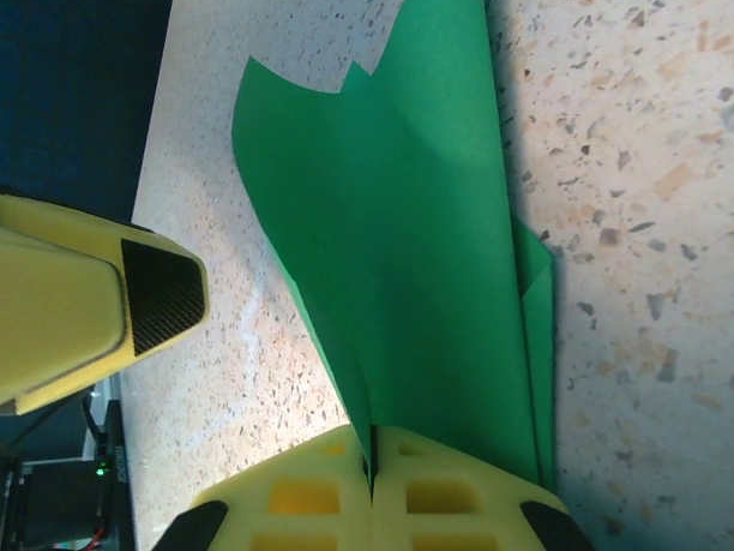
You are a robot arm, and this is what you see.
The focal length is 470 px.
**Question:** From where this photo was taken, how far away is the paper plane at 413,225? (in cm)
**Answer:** 10.6 centimeters

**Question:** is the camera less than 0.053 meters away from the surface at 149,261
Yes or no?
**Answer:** no

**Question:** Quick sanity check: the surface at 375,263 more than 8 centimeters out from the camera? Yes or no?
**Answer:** yes

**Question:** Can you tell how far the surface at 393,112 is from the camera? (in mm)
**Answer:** 117 millimeters

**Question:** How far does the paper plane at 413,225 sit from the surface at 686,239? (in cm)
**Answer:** 5.4 centimeters

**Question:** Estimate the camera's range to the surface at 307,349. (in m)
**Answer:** 0.152 meters

